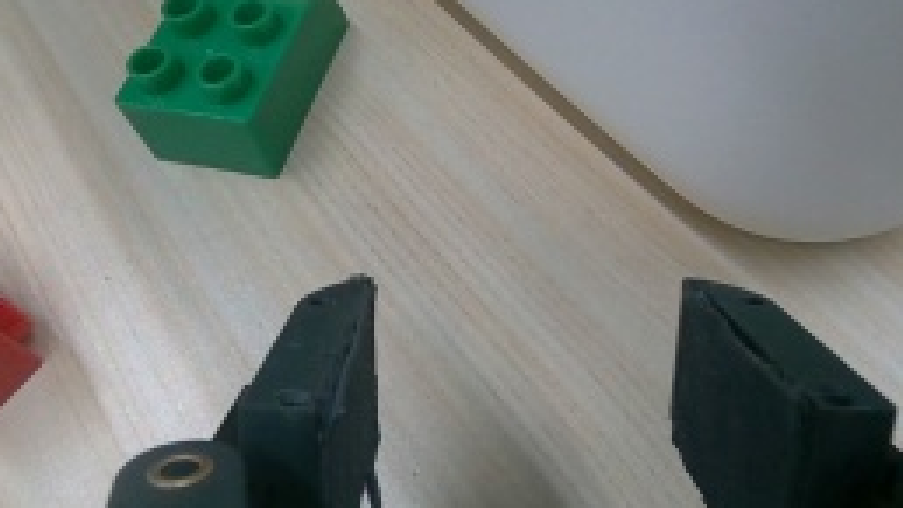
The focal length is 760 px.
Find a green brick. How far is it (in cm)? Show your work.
Location: (229, 68)
Endpoints: (154, 35), (310, 107)
Size in pixels = √((310 - 154)² + (107 - 35)²) = 172 px
True size ≈ 3.6 cm
Distance from the camera = focal length × true size / size in pixels = 760 × 3.6 / 172 = 15.9 cm
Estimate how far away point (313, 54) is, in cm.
17.0
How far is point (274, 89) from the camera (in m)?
0.156
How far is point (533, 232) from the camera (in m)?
0.152
